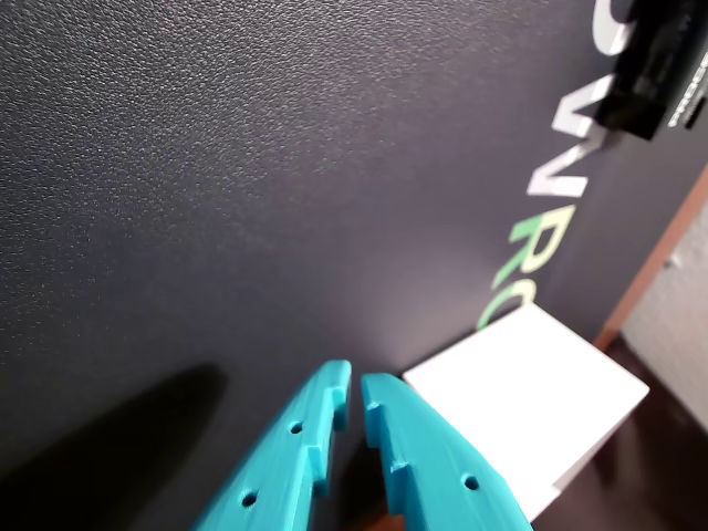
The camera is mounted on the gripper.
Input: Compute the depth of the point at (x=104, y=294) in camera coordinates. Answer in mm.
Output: 107 mm.
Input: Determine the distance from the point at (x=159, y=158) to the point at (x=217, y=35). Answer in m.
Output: 0.032 m.
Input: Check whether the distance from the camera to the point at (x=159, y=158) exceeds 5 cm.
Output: Yes.
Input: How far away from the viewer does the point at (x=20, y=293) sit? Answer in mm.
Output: 95 mm.
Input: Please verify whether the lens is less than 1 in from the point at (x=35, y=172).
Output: No.
